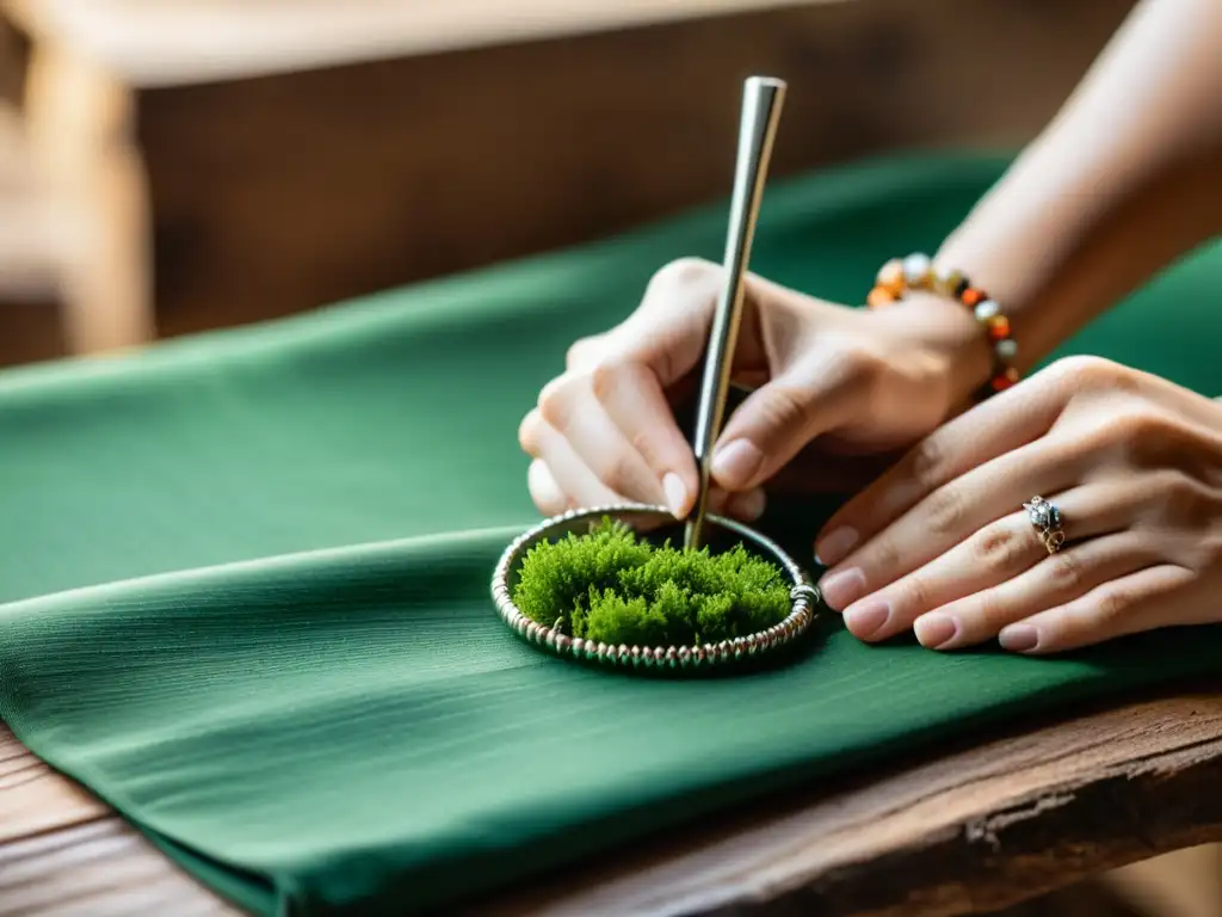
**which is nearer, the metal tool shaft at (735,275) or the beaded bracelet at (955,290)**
The metal tool shaft

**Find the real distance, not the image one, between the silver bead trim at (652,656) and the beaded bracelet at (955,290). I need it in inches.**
8.3 in

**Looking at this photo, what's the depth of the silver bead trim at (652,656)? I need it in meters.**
0.554 m

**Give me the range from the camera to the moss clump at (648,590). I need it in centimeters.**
56.6 cm

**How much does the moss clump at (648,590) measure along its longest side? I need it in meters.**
0.072 m

